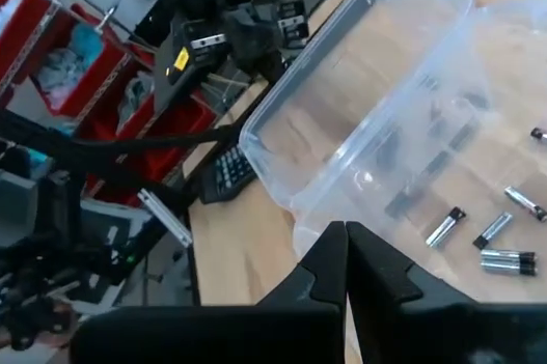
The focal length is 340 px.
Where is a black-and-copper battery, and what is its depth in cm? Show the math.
Position in the image: (454, 217)
Endpoints: (429, 246), (461, 209)
Apparent size = sqrt((461 - 429)**2 + (246 - 209)**2) = 49 px
Physical size ~ 5.0 cm
Distance = focal length * physical size / apparent size = 340 * 5.0 / 49 = 34.7 cm
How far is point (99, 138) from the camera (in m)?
2.151
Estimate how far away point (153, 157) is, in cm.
230.9
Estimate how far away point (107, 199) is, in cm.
212.6
